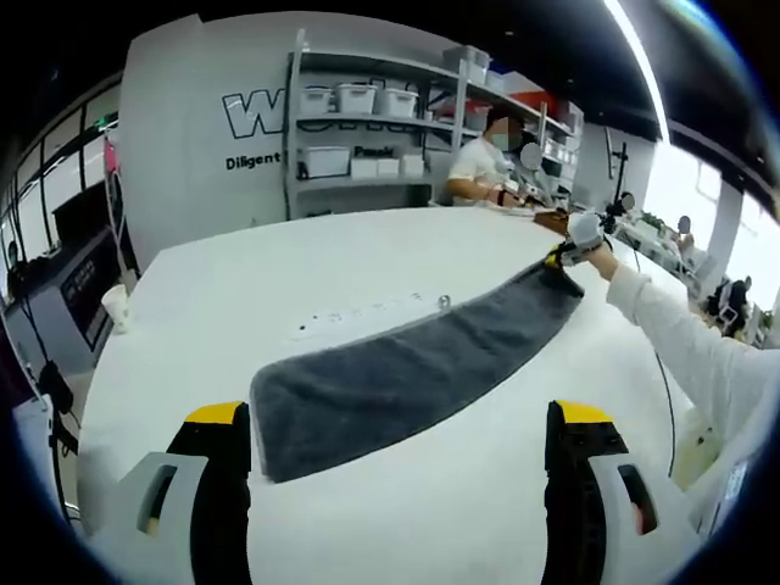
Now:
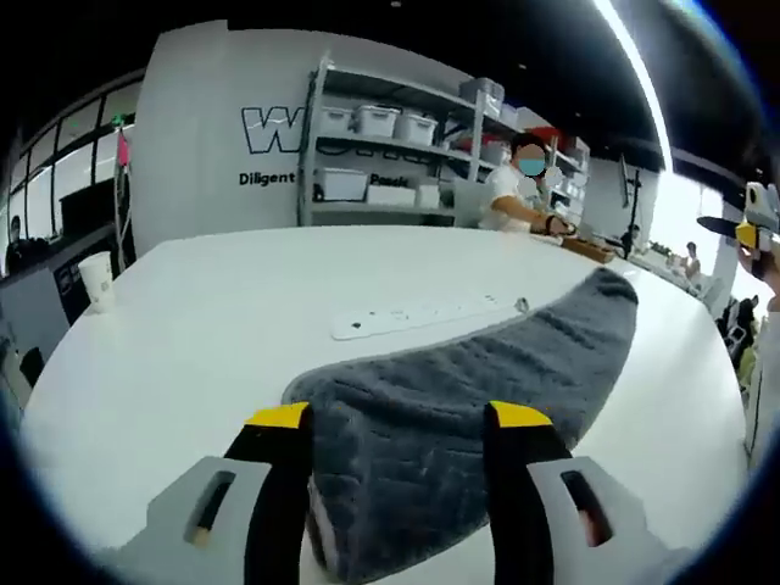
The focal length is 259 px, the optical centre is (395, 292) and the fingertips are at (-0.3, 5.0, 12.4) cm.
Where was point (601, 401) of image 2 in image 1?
[468, 399]
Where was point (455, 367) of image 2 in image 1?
[354, 362]
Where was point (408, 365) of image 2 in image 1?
[325, 360]
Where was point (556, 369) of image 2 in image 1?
[437, 367]
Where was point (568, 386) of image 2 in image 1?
[439, 382]
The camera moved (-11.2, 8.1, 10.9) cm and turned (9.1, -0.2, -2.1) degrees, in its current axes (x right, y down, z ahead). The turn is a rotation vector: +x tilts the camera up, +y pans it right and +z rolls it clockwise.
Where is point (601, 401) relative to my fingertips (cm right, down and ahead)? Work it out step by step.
In image 1: (468, 399)
Lens distortion: too large to triangulate
Depth ≈ 17.7 cm
Right of the camera ≈ 20.4 cm
Down from the camera ≈ 10.8 cm
From the fingertips = (right, down, depth) - fingertips = (20.4, 10.8, 17.7) - (-0.3, 5.0, 12.4) = (20.7, 5.8, 5.3) cm
Between the fingers? no
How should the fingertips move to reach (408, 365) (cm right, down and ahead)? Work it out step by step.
In image 1: (325, 360)
Lens distortion: too large to triangulate
Depth ≈ 21.2 cm
Right of the camera = (x - centre x) × depth / focal length = (408 - 395) × 21.2 / 259 = 1.1 cm
Down from the camera = (y - centre y) × depth / focal length = (365 - 292) × 21.2 / 259 = 6.0 cm
From the fingertips = (right, down, depth) - fingertips = (1.1, 6.0, 21.2) - (-0.3, 5.0, 12.4) = (1.4, 1.0, 8.8) cm
Between the fingers? no
